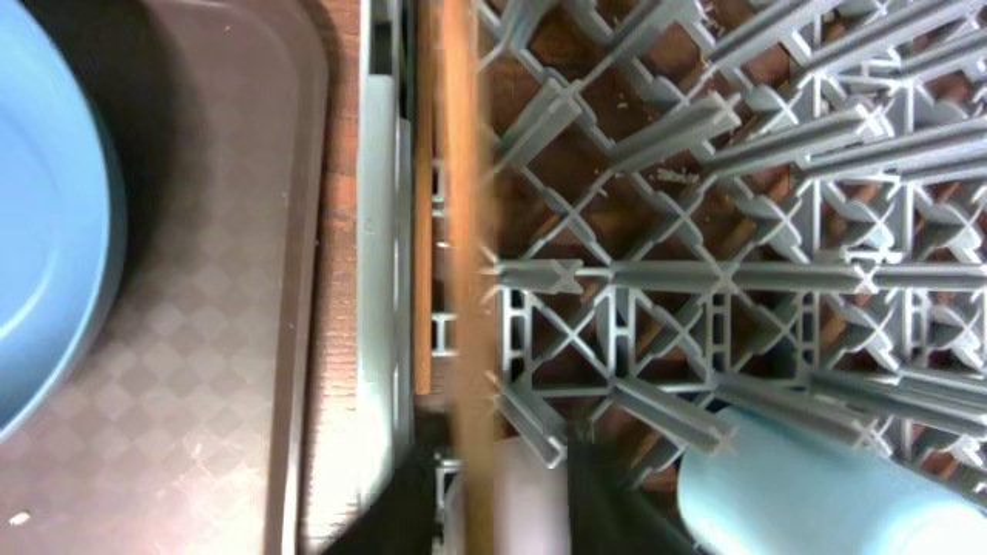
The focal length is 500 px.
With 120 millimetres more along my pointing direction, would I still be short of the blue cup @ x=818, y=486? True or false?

False

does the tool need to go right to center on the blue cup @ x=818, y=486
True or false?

True

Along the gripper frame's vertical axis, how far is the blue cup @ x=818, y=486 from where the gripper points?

6.7 centimetres down

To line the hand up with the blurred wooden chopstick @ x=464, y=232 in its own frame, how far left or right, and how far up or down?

0.7 centimetres to the left, 2.4 centimetres up

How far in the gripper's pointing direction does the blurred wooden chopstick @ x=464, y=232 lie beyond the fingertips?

5.9 centimetres

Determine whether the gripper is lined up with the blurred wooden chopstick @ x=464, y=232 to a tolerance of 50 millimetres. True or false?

True

